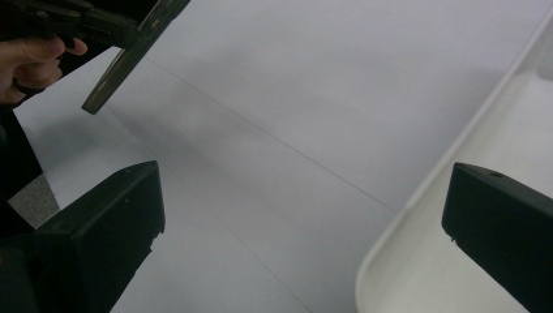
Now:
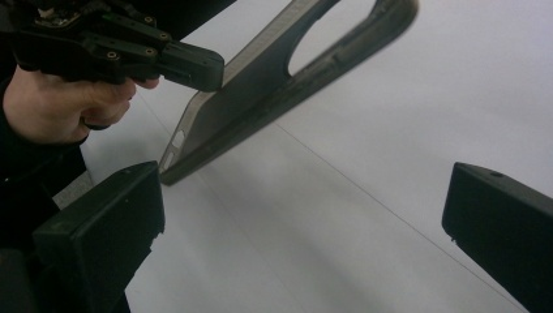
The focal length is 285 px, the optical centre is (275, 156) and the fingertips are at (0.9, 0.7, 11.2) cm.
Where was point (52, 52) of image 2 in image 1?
out of view
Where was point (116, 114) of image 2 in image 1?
[49, 77]
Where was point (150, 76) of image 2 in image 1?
[76, 34]
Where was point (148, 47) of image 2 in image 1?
[73, 10]
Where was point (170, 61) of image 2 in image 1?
[92, 22]
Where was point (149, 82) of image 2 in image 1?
[77, 46]
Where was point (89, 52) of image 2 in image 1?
[20, 9]
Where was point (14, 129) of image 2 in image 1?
out of view
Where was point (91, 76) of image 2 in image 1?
[23, 32]
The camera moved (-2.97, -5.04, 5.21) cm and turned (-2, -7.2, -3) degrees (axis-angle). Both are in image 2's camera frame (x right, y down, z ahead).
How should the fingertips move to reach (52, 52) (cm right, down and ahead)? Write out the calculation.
In image 1: out of view, so can't triangulate
Depth by eye ≈ 16.9 cm
Right of the camera ≈ -13.4 cm
Down from the camera ≈ -6.2 cm
From the fingertips = (right, down, depth) − fingertips = (-13.4, -6.2, 16.9) − (0.9, 0.7, 11.2) = (-14.3, -6.9, 5.7) cm
Would closing now pinch that exact spot? no
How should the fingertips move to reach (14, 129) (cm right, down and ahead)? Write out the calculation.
In image 1: out of view, so can't triangulate
Depth by eye ≈ 21.0 cm
Right of the camera ≈ -19.5 cm
Down from the camera ≈ -2.0 cm
From the fingertips = (right, down, depth) − fingertips = (-19.5, -2.0, 21.0) − (0.9, 0.7, 11.2) = (-20.4, -2.7, 9.8) cm
Would closing now pinch that exact spot? no
